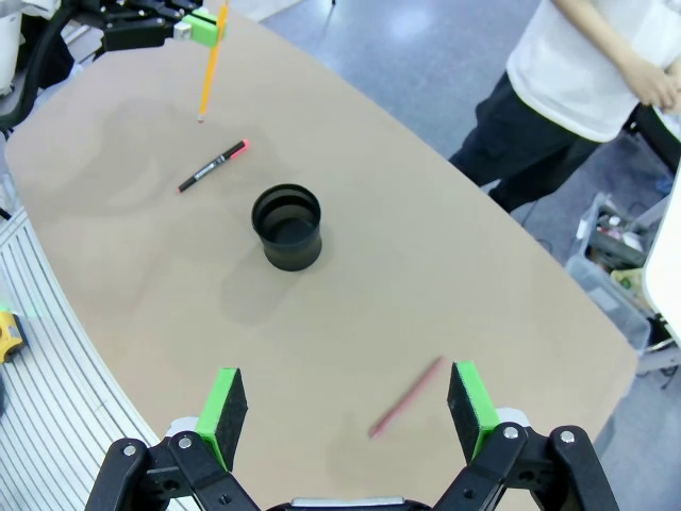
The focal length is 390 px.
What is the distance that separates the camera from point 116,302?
504 millimetres

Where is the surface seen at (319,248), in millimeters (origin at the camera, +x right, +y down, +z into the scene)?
(-28, -22, 522)

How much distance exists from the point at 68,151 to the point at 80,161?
4.8 cm

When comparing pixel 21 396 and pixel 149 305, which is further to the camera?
pixel 21 396

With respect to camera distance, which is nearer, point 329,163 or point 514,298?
point 514,298

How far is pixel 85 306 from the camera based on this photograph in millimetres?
499

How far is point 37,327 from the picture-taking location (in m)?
0.611

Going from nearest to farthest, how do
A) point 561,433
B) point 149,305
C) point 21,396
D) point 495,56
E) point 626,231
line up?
point 561,433 < point 149,305 < point 21,396 < point 626,231 < point 495,56

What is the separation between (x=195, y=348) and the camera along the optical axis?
49.0 cm

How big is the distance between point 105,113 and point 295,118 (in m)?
0.384

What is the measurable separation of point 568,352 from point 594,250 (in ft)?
3.929

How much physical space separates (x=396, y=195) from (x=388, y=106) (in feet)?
4.673

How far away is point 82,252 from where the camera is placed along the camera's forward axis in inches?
20.69

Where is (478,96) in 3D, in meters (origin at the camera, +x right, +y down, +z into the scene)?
(0.746, -0.913, 1.868)

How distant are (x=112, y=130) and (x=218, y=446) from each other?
2.300ft

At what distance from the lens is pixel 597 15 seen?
1.423ft

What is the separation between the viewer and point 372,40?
1991mm

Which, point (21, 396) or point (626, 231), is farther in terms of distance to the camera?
point (626, 231)

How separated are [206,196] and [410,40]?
1988 millimetres

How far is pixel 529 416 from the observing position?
1.550 feet

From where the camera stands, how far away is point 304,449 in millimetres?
455

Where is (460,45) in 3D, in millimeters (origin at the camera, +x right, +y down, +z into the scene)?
(731, -1341, 2019)

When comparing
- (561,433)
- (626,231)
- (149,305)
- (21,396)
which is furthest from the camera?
(626,231)
